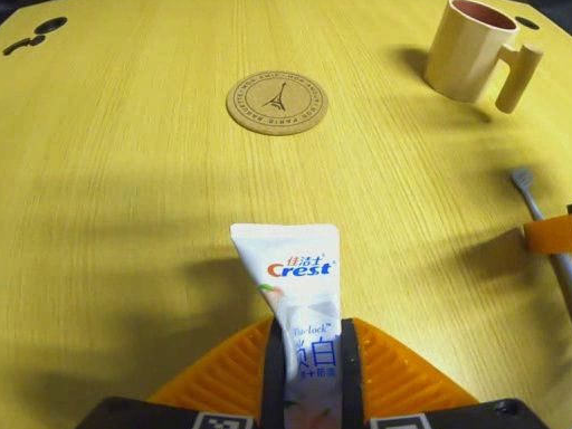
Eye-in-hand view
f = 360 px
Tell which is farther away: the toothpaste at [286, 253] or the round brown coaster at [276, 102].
the round brown coaster
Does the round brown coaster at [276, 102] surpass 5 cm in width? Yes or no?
yes
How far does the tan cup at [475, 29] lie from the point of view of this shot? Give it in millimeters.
284 mm
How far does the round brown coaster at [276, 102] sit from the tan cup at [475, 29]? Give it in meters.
0.200 m
